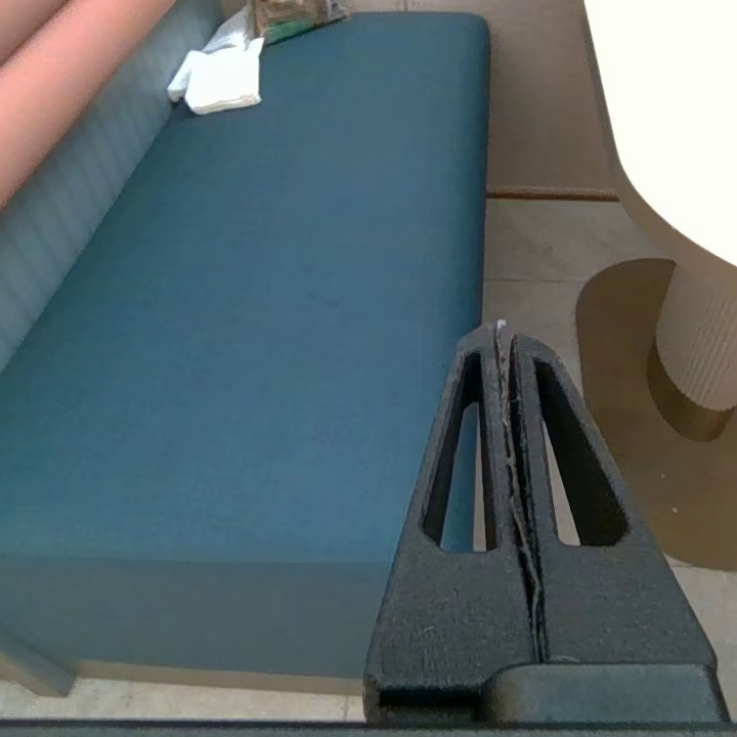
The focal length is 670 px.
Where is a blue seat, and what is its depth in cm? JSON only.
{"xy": [156, 515], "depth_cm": 60.3}
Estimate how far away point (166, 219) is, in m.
0.901
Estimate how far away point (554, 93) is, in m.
1.430
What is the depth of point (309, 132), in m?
1.020
